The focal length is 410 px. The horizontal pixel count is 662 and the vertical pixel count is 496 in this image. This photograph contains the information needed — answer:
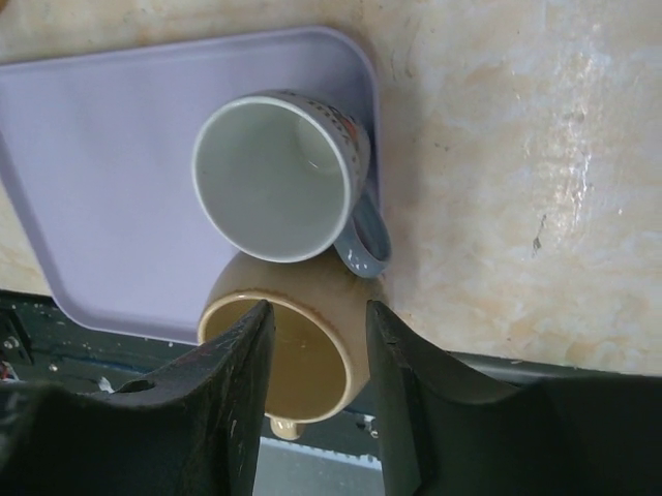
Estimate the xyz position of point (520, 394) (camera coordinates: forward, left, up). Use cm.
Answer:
(3.9, -1.9, -1.4)

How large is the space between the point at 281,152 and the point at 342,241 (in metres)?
0.060

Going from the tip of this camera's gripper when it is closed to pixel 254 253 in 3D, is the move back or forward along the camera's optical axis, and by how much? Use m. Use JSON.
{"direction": "forward", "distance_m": 0.028}

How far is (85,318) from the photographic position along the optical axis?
0.374 meters

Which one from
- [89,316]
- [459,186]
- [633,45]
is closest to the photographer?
[633,45]

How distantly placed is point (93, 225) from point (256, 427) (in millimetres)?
285

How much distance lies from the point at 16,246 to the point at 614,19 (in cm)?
47.0

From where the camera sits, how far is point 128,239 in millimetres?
321

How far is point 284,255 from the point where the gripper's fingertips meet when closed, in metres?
0.033

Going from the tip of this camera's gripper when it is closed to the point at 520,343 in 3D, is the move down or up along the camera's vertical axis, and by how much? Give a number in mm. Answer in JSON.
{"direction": "down", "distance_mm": 40}

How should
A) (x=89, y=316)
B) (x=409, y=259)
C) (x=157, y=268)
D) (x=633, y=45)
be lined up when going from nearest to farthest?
(x=633, y=45) → (x=409, y=259) → (x=157, y=268) → (x=89, y=316)

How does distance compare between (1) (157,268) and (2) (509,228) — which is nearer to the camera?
(2) (509,228)

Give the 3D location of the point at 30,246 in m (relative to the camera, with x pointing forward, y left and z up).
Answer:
(0.345, 0.259, 0.004)

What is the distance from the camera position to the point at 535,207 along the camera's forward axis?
0.220m

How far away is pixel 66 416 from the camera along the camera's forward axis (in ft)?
0.115

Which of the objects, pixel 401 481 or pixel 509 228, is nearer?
pixel 401 481

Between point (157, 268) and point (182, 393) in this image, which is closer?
point (182, 393)

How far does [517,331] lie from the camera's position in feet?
0.844

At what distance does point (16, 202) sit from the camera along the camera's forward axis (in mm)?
330

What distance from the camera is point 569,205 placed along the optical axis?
0.704 feet

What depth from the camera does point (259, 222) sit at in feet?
0.570

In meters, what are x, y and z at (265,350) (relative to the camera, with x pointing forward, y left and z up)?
(0.123, 0.020, -0.030)

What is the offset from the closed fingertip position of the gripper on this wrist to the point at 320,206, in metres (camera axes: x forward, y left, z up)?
(0.034, 0.001, 0.040)

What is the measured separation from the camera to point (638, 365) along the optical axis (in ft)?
0.798

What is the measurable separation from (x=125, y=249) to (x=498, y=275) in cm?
28.0

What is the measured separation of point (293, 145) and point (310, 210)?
0.057m

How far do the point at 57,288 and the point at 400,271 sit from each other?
0.312 meters
